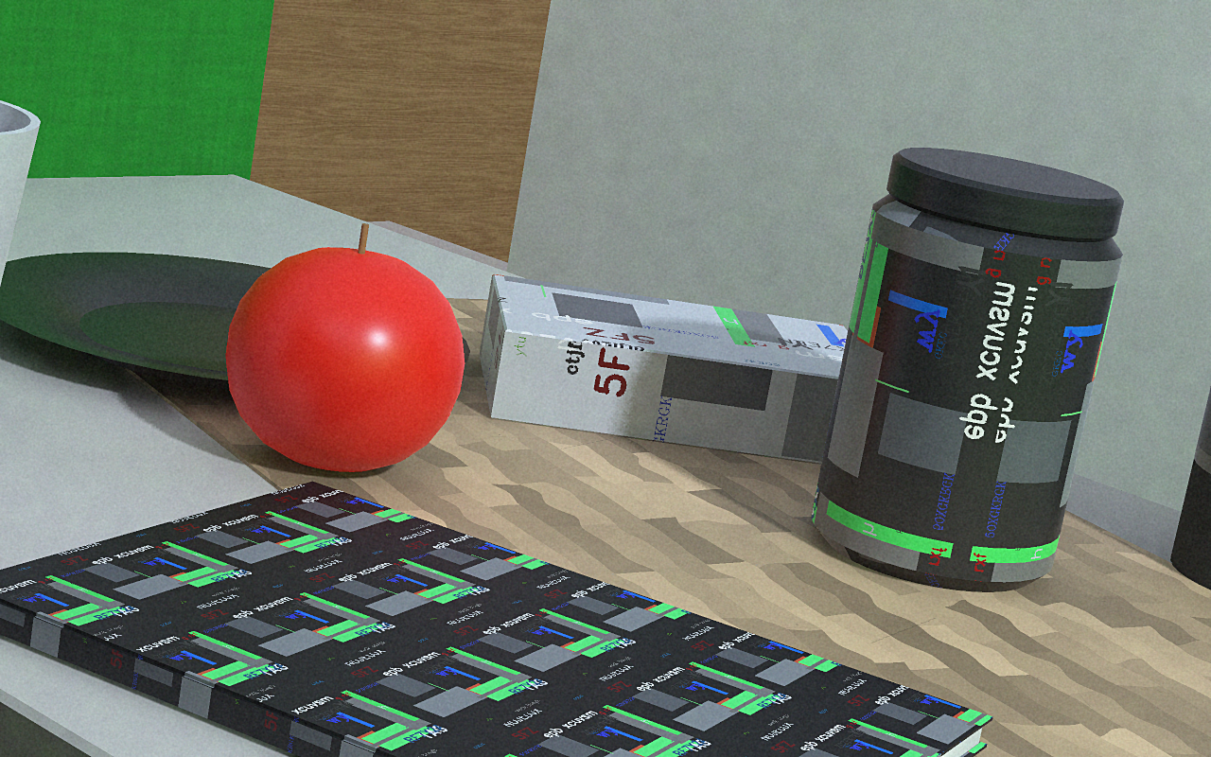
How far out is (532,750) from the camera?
24.76 inches

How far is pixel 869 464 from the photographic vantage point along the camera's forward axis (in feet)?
2.784

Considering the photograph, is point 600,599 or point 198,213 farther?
point 198,213

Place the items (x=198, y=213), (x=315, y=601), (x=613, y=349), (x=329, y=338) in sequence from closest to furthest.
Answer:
(x=315, y=601) < (x=329, y=338) < (x=613, y=349) < (x=198, y=213)

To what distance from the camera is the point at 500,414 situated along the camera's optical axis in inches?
37.90

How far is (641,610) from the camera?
74.7 centimetres

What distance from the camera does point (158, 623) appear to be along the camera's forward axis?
0.670m

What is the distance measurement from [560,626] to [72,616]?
0.141 meters

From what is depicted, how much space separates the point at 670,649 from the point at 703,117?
798 mm

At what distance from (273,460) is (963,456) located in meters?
0.236

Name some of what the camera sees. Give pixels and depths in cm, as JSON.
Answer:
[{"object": "jar", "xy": [968, 369], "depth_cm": 82.7}]

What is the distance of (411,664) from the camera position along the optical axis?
672mm

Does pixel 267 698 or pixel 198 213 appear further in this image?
pixel 198 213

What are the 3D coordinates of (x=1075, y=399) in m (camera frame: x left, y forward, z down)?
(-0.159, 0.844, 0.007)

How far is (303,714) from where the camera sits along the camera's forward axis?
62.6 cm

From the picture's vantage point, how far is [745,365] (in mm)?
967

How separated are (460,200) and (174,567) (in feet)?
13.073

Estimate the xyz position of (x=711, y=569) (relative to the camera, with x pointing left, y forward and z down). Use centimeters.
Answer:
(-3.5, 82.8, 6.3)
